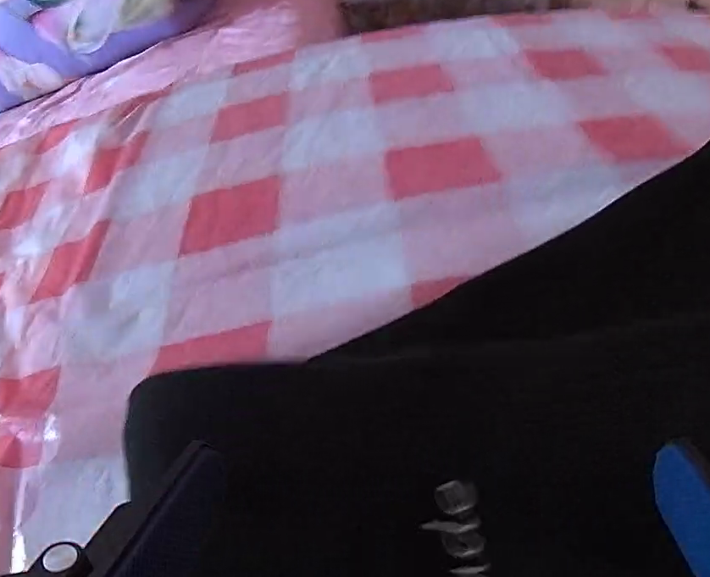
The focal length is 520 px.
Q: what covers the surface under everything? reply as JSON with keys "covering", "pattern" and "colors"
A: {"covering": "cloth or sheet", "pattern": "checked", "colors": ["red", "pink", "white"]}
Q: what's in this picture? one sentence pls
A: A large black item with pale lettering sits close to the camera on a red and white checked cloth, with a purple patterned item at the top left and gripper fingers at the bottom edge.
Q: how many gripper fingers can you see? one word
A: Two
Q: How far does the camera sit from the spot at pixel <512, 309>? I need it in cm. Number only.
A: 17
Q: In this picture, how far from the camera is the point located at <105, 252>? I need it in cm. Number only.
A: 28
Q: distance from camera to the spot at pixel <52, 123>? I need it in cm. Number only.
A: 79
